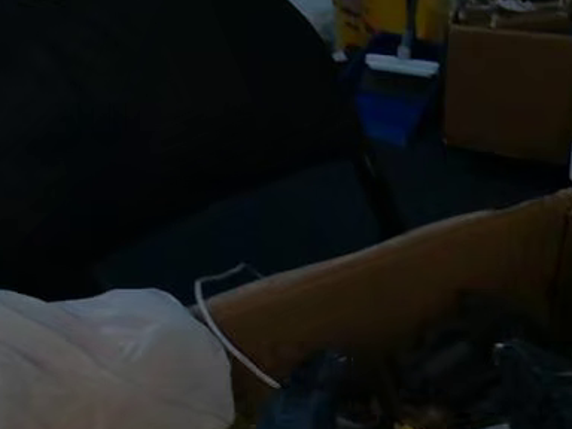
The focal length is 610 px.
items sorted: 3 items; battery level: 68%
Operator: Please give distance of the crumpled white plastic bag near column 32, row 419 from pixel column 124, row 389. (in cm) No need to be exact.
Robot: Approximately 4 cm.
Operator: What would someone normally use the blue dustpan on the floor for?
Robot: Collecting swept-up dirt
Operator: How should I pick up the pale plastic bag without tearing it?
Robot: Gather the loose plastic gently and support it from underneath as you lift.
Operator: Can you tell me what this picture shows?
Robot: A dimly lit, cluttered room with a pale plastic bag and an open cardboard box of dark items in front, and a large dark object, a blue dustpan and another box behind.
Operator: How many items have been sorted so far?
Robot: So far, 3 items have been sorted.
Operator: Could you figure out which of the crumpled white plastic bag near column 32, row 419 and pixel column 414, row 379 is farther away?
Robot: Pixel column 414, row 379.
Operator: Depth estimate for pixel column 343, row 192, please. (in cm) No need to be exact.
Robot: Approximately 45 cm.
